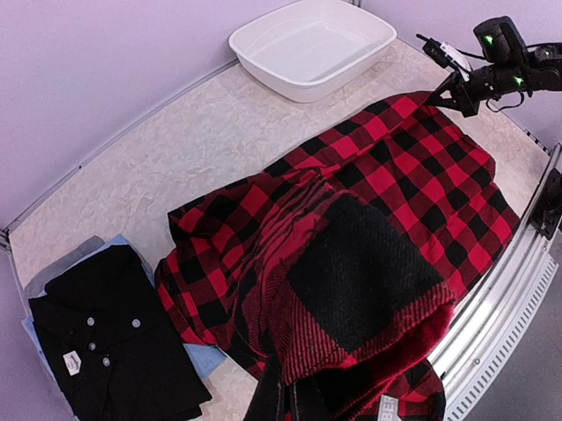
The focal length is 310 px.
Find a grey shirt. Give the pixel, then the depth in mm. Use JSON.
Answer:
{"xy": [54, 270], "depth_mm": 442}

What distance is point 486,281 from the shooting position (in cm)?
44.6

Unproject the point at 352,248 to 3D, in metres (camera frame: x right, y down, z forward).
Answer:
(0.019, 0.010, 0.083)

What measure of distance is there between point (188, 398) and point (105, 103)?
1.878 ft

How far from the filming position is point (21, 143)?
45.3 cm

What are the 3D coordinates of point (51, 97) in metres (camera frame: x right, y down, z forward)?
(-0.436, -0.215, 0.447)

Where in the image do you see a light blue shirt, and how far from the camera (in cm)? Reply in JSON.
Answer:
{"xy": [208, 360], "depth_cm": 40.4}

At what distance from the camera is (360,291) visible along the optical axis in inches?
3.02

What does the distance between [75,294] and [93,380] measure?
133mm

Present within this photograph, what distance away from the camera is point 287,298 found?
0.085 m

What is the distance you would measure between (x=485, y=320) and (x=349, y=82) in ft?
1.829

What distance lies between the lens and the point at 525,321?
405 millimetres

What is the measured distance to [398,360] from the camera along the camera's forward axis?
0.244 ft

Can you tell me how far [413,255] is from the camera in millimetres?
75

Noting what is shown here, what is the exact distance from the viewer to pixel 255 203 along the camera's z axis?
0.490m

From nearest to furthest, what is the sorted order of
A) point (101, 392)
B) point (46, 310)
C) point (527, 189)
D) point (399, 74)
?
1. point (101, 392)
2. point (46, 310)
3. point (527, 189)
4. point (399, 74)

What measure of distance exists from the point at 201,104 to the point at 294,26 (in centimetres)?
34.5

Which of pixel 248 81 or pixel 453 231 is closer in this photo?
pixel 453 231
